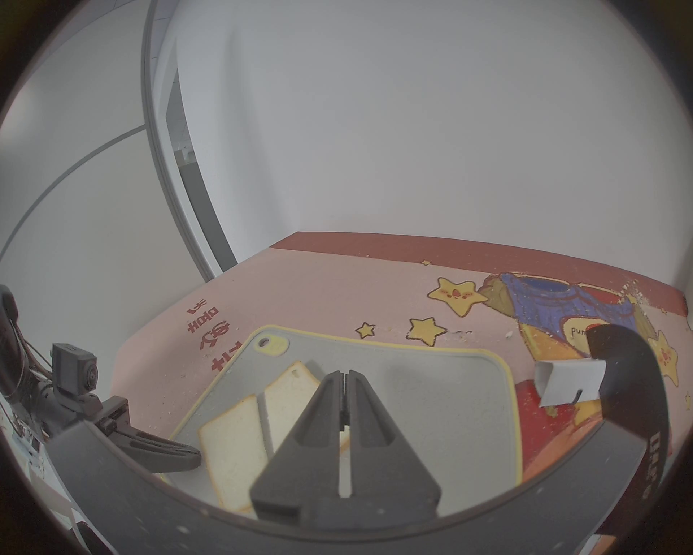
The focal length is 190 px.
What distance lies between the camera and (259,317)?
24.4 centimetres

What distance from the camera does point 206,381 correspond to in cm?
16.0

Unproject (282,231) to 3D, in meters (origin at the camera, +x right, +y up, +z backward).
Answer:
(-0.235, 0.169, -0.665)

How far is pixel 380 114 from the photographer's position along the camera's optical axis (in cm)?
27.4

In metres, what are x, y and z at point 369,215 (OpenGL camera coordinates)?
(0.053, 0.138, -0.411)

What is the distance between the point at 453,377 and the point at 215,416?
0.203m

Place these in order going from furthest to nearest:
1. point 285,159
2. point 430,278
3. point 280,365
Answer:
1. point 285,159
2. point 430,278
3. point 280,365

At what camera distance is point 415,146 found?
27.5 centimetres

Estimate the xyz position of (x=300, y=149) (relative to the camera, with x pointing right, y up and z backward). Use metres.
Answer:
(-0.115, 0.329, -0.421)

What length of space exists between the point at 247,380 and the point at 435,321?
0.193 m

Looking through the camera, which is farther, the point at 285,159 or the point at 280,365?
the point at 285,159

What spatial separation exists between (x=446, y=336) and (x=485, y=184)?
0.839 feet

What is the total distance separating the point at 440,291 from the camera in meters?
0.208

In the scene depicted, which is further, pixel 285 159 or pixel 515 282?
pixel 285 159

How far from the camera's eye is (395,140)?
0.947 feet

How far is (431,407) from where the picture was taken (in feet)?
0.346

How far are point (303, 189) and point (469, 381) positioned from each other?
53.8 cm

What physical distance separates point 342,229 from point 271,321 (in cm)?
32.1

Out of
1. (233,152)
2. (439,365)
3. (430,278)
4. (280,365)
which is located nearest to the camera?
(439,365)

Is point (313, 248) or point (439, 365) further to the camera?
point (313, 248)

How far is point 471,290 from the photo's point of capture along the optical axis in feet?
0.644

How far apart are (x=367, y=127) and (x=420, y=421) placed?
43.3 cm

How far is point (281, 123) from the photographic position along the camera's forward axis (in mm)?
408
